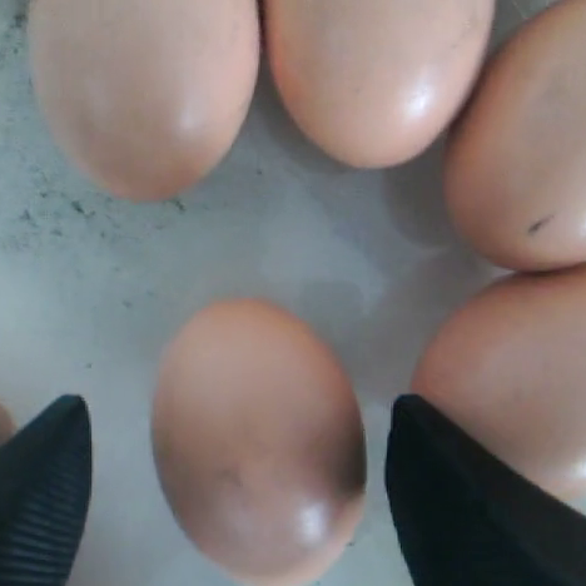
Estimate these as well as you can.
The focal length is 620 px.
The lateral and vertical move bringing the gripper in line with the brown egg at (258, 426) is 0.2 cm right and 0.7 cm up.
